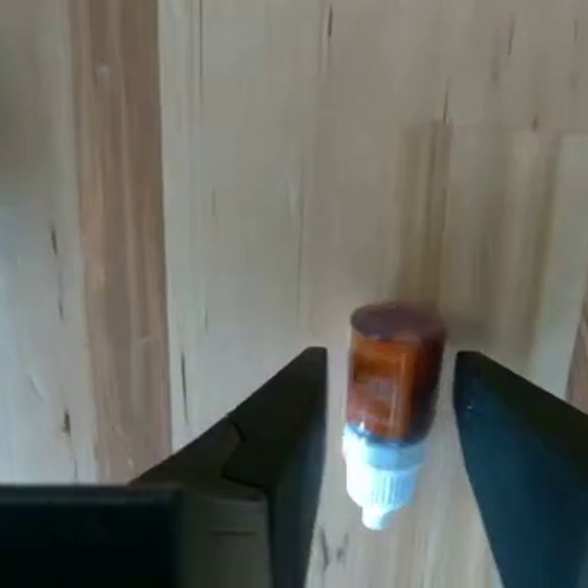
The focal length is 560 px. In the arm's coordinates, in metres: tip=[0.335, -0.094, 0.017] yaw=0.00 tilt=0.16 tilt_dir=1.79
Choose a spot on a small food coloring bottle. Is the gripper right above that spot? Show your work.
Small food coloring bottle: at (394, 392)
Spot straight below the gripper: (402, 380)
Gap right in the picture ≈ -0.002 m
Gap up in the picture ≈ 0.000 m
Picture right, in the arm's axes = (cos(yaw), sin(yaw)) = (cos(0.00), sin(0.00)) = (1.000, 0.000)
Picture up, in the arm's axes = (-sin(yaw), cos(yaw)) = (0.000, 1.000)
Move = gap right × picture right + gap up × picture up = -0.002 × (1.000, 0.000) + 0.000 × (0.000, 1.000) = (-0.002, 0.000) m
Target = tip + move = (0.335, -0.094) + (-0.002, 0.000) = (0.333, -0.094) m
Distance to move = √((-0.002)² + 0.000²) = 0.002 m
Lined up (within 0.02 m)? 0.002 < 0.02, so yes
